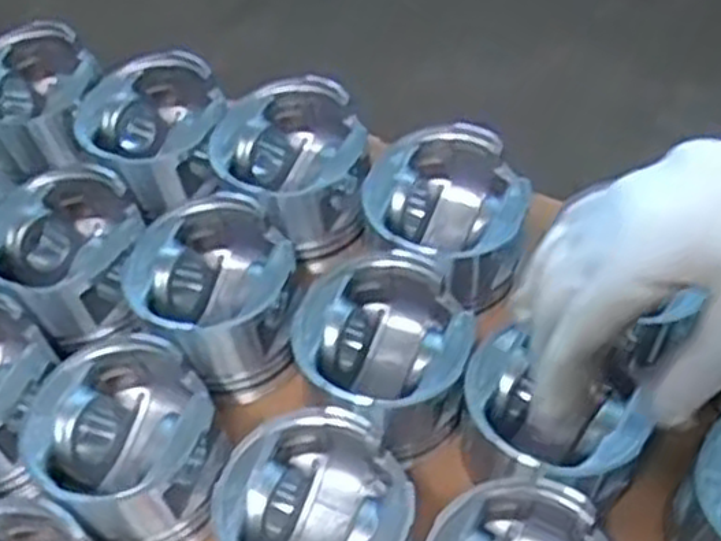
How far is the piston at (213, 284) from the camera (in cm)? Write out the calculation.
Endpoints: (151, 225), (290, 364)
True size ≈ 13.6 cm
Size in the image = √((290 - 151)² + (364 - 225)²) = 197 px
Focal length ≈ 930 px
Depth = focal length × true size / size in the image = 930 × 13.6 / 197 = 64.2 cm
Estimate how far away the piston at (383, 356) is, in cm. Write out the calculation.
Endpoints: (403, 251), (403, 462)
True size ≈ 13.5 cm
Size in the image = 462 - 251 = 211 px
Depth = focal length × true size / size in the image = 930 × 13.5 / 211 = 59.5 cm
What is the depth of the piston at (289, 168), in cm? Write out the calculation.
Endpoints: (305, 75), (305, 260)
True size ≈ 13.7 cm
Size in the image = 260 - 75 = 185 px
Depth = focal length × true size / size in the image = 930 × 13.7 / 185 = 68.9 cm
